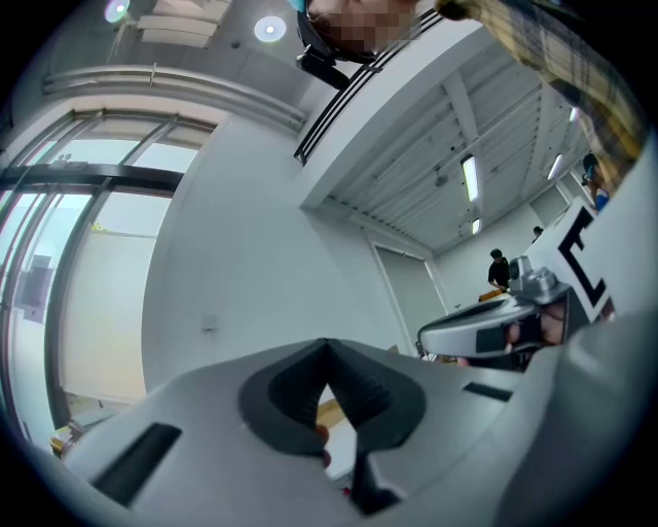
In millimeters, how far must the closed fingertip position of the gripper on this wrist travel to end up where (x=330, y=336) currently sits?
1152

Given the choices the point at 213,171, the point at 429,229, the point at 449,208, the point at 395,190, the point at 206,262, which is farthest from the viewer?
the point at 429,229

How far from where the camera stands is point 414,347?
5.720 ft

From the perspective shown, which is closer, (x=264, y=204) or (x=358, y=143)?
(x=358, y=143)

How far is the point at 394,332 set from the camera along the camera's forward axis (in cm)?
164.7

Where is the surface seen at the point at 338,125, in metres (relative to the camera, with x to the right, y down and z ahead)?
(0.110, -1.380, 1.260)

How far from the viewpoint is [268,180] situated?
1.616 m

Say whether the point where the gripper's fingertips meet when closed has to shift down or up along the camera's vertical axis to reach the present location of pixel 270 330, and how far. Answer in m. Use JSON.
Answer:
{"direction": "down", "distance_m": 0.381}

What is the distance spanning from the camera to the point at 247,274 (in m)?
0.980

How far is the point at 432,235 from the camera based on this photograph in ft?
12.483

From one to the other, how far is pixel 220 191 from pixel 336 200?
1.480 m

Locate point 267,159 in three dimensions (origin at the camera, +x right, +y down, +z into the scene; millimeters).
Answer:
(-828, -1422, 1833)

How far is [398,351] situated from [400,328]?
31.7 cm

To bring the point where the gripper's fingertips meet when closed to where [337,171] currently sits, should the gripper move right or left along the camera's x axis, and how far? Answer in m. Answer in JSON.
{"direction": "right", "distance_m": 0.091}

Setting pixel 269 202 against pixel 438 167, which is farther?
pixel 438 167

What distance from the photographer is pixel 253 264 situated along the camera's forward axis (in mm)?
1044

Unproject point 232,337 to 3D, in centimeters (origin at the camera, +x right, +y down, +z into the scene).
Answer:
(-53.3, 42.4, 74.2)

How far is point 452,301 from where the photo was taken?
4.028 meters

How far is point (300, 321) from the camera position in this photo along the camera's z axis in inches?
41.30

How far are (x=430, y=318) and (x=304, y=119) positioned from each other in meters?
5.221

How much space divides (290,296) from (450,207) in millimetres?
3730

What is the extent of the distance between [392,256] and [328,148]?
258.8cm

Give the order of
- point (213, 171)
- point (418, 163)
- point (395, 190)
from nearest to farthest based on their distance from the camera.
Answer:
point (213, 171) < point (418, 163) < point (395, 190)

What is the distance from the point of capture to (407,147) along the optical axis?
152.1 cm

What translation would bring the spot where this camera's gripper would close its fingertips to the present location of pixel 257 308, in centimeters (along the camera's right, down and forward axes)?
(-45.5, 24.3, 80.6)

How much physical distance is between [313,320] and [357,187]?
5.829 feet

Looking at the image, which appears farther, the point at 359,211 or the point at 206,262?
the point at 359,211
